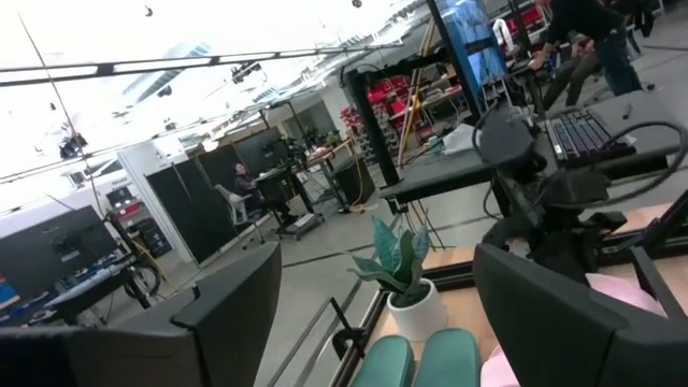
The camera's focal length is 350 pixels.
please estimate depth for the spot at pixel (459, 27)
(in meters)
About 0.97 m.

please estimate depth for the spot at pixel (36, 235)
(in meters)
About 2.34 m.

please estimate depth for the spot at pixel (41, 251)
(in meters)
About 2.35 m.

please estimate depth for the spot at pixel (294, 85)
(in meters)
About 4.99 m.

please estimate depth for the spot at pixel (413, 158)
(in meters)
About 1.30 m.

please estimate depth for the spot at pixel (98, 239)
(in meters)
About 2.59 m.

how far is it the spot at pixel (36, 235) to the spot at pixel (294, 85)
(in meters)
About 3.51 m.

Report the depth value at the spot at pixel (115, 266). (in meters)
About 2.60 m.

